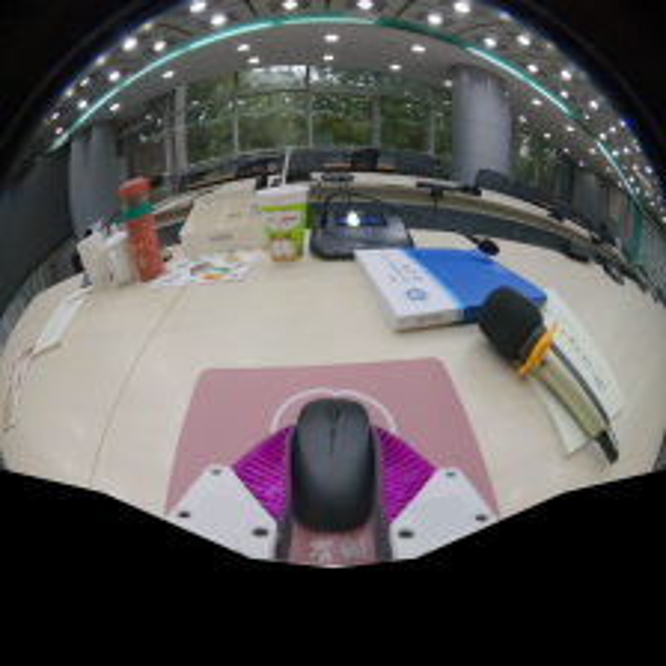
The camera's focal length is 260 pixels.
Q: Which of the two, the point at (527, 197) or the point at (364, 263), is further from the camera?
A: the point at (527, 197)
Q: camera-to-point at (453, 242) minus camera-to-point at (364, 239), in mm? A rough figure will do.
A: 103 millimetres
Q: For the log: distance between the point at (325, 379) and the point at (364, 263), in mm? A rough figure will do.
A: 225 millimetres
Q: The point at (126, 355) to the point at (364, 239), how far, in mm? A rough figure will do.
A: 446 millimetres
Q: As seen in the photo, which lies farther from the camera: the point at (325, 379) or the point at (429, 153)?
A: the point at (429, 153)
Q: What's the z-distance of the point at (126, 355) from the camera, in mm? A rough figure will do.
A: 270 millimetres
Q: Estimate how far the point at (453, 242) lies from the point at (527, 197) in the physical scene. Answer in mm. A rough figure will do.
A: 4375 millimetres
